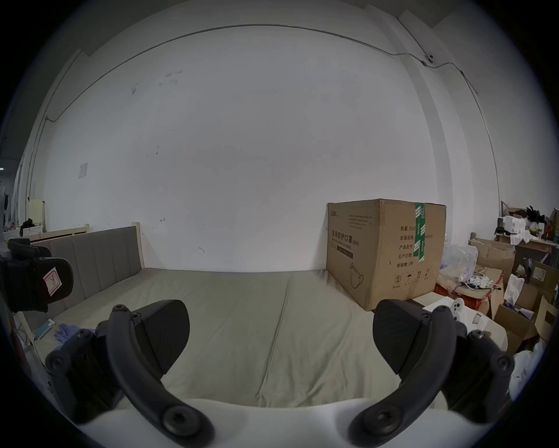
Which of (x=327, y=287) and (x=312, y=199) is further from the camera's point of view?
(x=312, y=199)

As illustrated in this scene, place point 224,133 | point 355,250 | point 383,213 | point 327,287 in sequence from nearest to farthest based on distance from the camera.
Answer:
point 383,213, point 355,250, point 327,287, point 224,133

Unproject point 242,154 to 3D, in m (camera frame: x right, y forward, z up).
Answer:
(-0.262, 1.081, 0.494)

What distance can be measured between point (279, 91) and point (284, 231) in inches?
43.93

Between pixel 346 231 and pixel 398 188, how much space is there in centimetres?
80.1

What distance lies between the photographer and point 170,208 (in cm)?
106.8

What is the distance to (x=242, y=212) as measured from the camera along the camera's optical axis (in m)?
1.12

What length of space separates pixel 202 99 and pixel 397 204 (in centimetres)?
151.8

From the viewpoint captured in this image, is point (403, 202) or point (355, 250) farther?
point (355, 250)

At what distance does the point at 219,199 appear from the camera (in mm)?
1098

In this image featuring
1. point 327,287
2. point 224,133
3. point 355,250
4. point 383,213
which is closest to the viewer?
point 383,213

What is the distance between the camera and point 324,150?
1.12m

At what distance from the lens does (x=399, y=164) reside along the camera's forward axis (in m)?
1.15

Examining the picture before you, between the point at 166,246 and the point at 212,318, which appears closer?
the point at 212,318

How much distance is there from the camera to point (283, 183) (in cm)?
112.4

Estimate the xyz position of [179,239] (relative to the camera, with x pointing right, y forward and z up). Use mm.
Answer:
(-747, 1093, -111)

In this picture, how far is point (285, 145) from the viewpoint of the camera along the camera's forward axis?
1.10 meters

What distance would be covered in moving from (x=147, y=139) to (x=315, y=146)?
1408mm

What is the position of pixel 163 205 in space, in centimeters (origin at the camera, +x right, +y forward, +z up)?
(-88.7, 106.0, 14.7)

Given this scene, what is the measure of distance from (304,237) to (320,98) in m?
1.14

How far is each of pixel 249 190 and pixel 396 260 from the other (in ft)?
3.17

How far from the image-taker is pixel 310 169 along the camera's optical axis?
1.13 meters

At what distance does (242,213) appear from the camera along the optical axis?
1.12 meters
